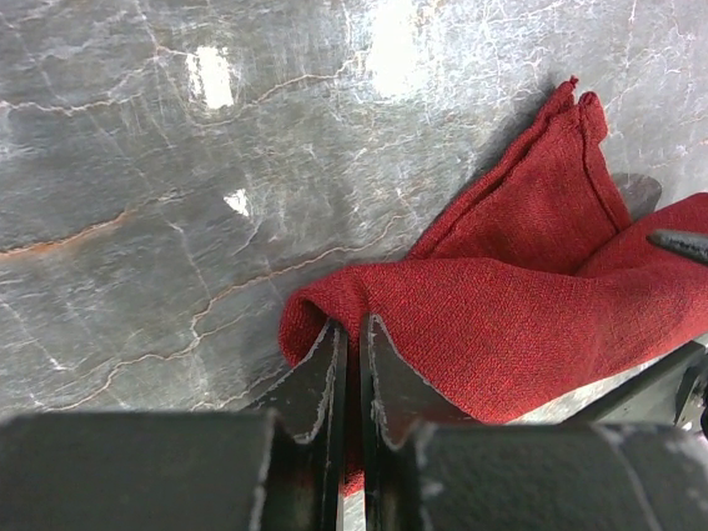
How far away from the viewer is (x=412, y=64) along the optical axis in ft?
0.456

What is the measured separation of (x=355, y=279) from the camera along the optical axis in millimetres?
152

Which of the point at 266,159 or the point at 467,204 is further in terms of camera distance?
the point at 467,204

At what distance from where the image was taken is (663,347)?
0.197 meters

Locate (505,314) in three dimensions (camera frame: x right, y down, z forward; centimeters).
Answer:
(4.9, 1.6, 15.9)

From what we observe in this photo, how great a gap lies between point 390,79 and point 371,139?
17mm

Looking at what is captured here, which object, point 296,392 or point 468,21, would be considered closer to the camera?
point 296,392

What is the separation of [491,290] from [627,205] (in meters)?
0.124

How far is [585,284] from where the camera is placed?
0.176 metres

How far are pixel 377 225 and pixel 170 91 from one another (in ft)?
0.239

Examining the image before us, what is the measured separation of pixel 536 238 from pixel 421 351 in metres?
0.082

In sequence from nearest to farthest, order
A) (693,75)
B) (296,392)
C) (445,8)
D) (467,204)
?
(296,392), (445,8), (467,204), (693,75)

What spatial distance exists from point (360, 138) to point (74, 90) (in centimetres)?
7.1

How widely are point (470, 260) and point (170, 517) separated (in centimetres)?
14.8

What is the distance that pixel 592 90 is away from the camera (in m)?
0.187

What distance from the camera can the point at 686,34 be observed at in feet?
0.677

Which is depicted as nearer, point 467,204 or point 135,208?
point 135,208

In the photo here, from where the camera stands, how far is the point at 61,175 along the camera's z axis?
104mm

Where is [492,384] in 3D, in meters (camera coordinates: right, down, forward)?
(0.044, 0.038, 0.156)

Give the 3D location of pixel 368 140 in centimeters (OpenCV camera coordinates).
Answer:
(0.4, -3.6, 14.2)

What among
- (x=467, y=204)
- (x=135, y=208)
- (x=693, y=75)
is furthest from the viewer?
(x=693, y=75)

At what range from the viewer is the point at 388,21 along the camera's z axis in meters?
0.130

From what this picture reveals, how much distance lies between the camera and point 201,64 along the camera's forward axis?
110 mm
